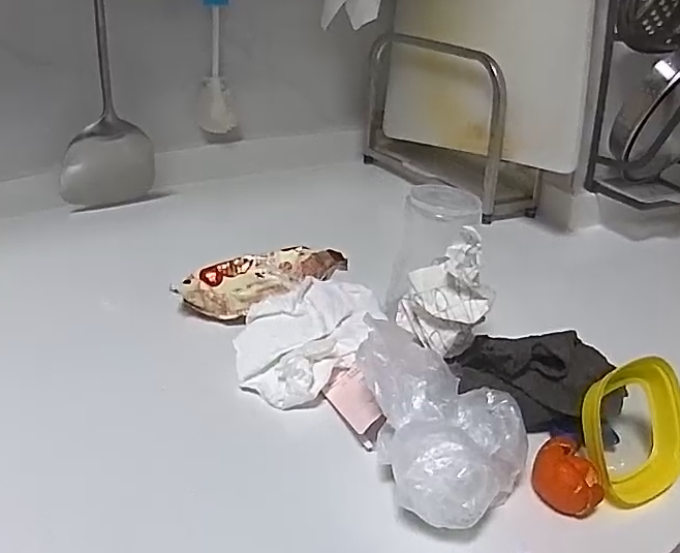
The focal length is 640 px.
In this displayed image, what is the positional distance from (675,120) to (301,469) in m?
0.50

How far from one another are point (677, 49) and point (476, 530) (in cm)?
52.8

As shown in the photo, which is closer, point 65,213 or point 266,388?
point 266,388

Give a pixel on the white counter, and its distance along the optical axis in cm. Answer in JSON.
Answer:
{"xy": [51, 475], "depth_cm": 28.3}

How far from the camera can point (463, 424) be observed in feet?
0.95

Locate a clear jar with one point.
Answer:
(433,238)

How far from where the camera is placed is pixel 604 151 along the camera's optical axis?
63.4cm

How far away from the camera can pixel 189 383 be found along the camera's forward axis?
36.3 centimetres

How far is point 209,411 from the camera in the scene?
342mm

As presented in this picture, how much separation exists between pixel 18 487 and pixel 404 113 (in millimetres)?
594

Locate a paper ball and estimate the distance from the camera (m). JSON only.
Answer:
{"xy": [449, 300], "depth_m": 0.343}

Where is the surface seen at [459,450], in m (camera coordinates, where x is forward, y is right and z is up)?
(0.267, 0.054, -0.074)

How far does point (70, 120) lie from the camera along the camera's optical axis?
598 mm

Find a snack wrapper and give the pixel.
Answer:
(257, 279)

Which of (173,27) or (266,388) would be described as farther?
(173,27)

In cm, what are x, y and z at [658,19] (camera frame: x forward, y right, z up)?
(54.2, 32.4, 26.5)

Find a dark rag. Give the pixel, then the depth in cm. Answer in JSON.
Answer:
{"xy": [536, 367], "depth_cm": 34.1}

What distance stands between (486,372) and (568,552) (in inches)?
4.65

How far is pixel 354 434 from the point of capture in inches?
13.17

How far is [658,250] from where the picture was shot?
2.108 feet

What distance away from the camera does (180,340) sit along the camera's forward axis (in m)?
0.40

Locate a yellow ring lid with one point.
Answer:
[637,429]

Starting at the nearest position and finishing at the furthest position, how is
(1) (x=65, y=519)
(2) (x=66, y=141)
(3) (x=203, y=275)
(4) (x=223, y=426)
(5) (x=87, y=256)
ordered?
(1) (x=65, y=519)
(4) (x=223, y=426)
(3) (x=203, y=275)
(5) (x=87, y=256)
(2) (x=66, y=141)
